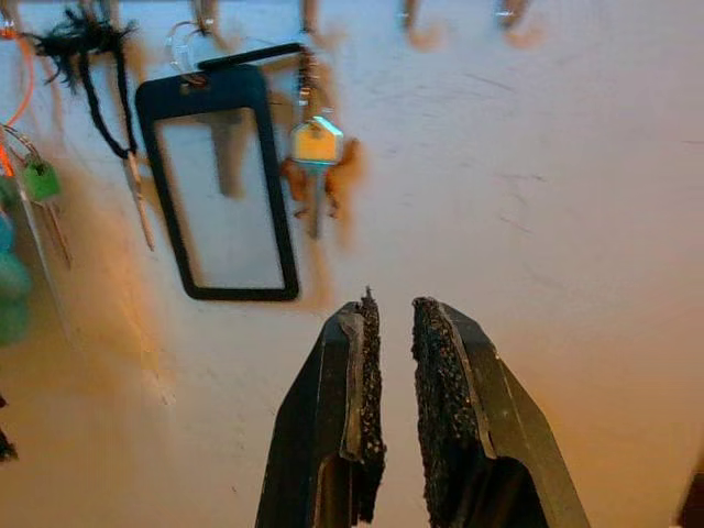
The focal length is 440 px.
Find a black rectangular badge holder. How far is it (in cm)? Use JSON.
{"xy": [238, 87], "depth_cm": 18.5}
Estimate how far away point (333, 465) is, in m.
0.066
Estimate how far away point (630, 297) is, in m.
0.192
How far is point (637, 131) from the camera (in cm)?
17.1
